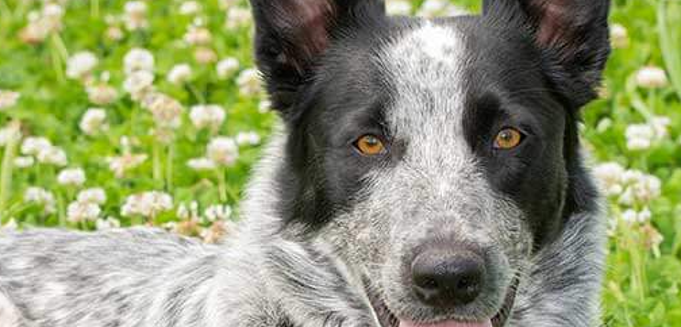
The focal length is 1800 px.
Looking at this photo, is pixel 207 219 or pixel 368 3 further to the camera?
pixel 207 219

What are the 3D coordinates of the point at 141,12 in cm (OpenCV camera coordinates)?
(-111, -84, 1013)

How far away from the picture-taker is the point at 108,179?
26.8 ft

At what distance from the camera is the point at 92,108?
9074 millimetres

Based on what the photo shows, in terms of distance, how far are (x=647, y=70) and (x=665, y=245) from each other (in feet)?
4.81

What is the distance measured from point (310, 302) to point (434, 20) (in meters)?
0.92

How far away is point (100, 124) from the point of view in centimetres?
880

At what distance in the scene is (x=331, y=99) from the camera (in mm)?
5296

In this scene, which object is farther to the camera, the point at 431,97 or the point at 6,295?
the point at 6,295

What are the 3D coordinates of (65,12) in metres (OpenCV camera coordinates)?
(-1.59, -0.87, 10.50)

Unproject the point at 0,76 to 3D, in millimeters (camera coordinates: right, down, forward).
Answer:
(-1760, -451, 9386)

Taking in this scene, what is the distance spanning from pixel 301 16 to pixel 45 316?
160cm

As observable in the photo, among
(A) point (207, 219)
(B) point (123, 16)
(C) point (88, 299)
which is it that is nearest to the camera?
(C) point (88, 299)

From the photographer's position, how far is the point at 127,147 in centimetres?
834

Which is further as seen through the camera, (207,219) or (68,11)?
(68,11)

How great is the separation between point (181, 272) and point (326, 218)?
1.01 metres

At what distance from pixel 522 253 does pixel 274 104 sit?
3.02ft

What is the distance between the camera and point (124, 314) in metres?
6.18

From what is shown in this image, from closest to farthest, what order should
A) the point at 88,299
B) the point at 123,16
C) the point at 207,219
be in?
the point at 88,299, the point at 207,219, the point at 123,16

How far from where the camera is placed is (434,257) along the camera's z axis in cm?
474

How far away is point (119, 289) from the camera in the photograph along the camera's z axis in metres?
6.31

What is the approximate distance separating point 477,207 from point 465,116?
0.94 ft

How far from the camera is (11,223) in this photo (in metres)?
7.13
